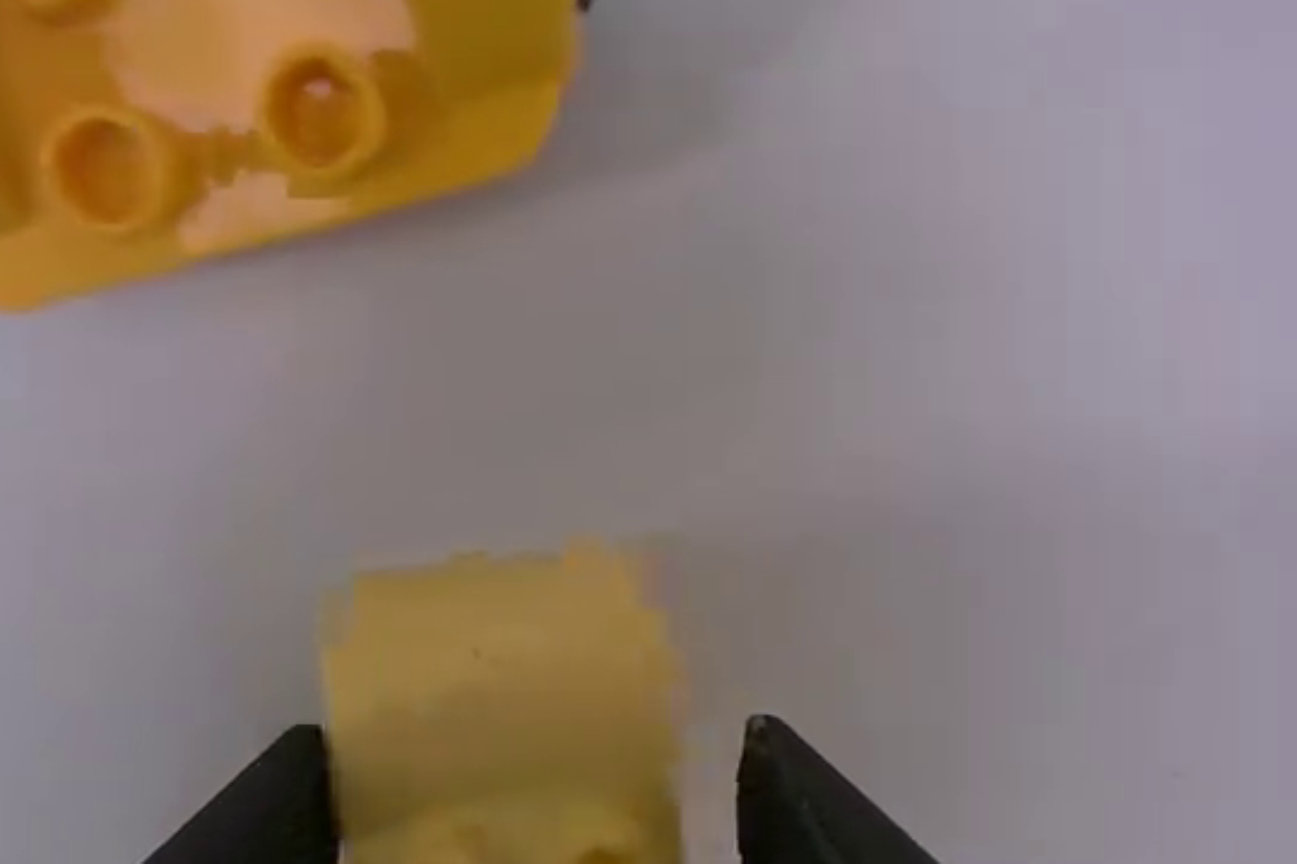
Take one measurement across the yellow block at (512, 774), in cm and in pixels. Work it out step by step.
Actual size ≈ 3.1 cm
Opposite edges: (332, 782), (676, 768)
Size in the image = √((676 - 332)² + (782 - 768)²) = 344 px
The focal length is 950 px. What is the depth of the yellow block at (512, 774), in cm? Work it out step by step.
Distance = focal length · actual size / size in the image = 950 · 3.1 / 344 = 8.6 cm
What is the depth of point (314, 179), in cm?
6.7
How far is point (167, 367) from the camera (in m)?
0.093
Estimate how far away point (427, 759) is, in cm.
8.2
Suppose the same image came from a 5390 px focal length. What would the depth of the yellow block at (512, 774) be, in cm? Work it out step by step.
Distance = focal length · actual size / size in the image = 5390 · 3.1 / 344 = 48.6 cm
